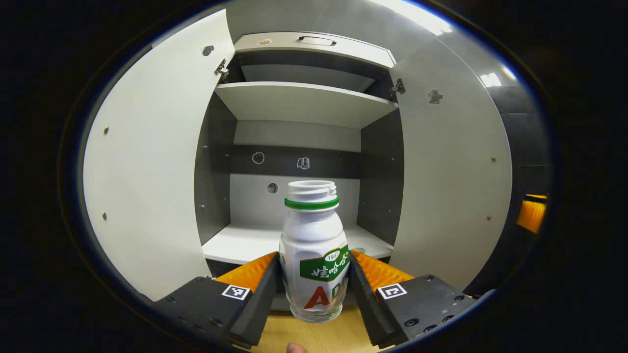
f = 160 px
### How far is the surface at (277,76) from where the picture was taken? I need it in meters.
Approx. 0.450 m.

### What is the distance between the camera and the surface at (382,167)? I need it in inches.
Approx. 17.5 in.

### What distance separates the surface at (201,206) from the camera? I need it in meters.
Approx. 0.300 m.

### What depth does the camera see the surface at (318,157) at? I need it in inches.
Approx. 22.0 in.

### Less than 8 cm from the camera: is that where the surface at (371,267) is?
No.

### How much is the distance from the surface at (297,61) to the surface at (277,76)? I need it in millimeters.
Approx. 126 mm.

